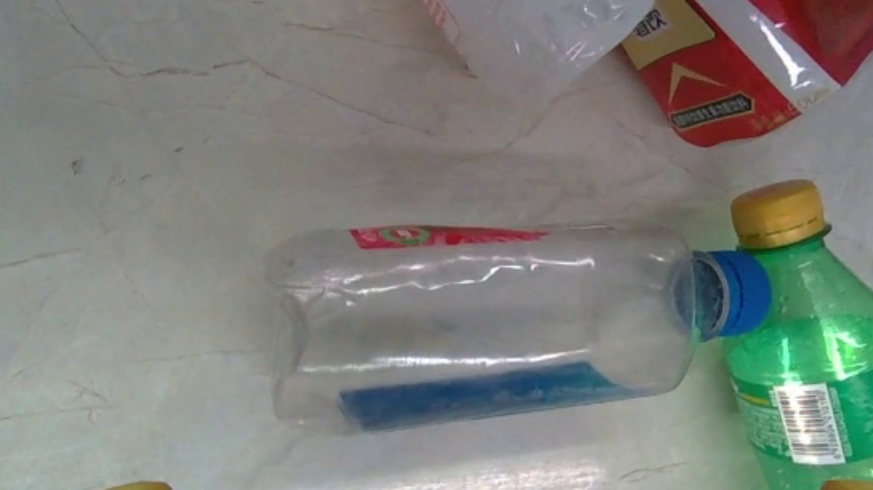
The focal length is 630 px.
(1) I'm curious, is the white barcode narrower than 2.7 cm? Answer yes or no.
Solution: yes
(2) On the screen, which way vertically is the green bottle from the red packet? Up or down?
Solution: down
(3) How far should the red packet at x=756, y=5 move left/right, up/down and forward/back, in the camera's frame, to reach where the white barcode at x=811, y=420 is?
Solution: right by 4 cm, down by 13 cm, forward by 4 cm
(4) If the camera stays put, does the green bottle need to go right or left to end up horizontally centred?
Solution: left
